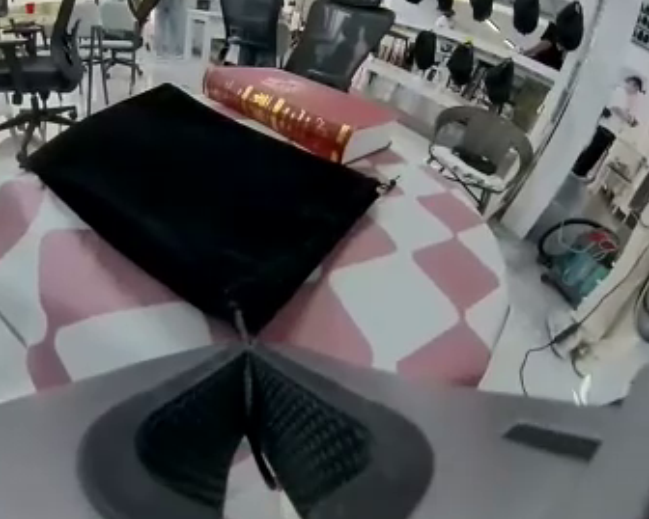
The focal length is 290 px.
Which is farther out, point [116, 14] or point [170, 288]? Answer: Point [116, 14]
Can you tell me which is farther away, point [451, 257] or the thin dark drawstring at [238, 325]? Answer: Point [451, 257]
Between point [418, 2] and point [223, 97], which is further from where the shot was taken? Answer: Point [418, 2]
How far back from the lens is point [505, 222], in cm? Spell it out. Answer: Two hundred eight centimetres
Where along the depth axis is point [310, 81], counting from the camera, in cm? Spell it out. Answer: Forty-five centimetres
